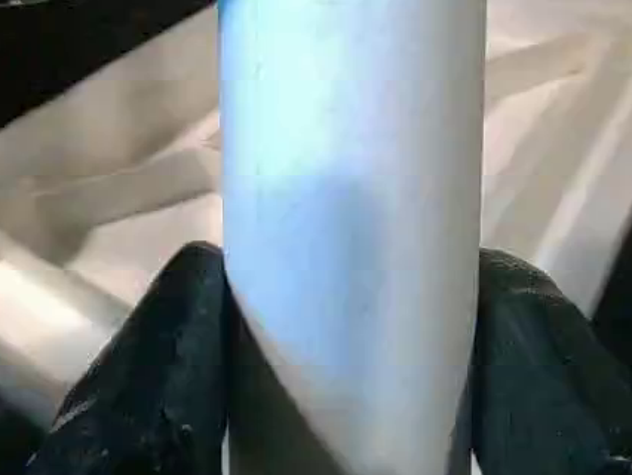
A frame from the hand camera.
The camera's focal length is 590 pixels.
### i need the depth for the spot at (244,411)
~3.5 inches

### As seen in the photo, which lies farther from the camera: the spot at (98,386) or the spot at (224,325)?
the spot at (224,325)

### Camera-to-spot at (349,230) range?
~3.2 inches

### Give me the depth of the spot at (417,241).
~3.2 inches

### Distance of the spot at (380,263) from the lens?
~3.2 inches

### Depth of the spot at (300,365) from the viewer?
~3.3 inches

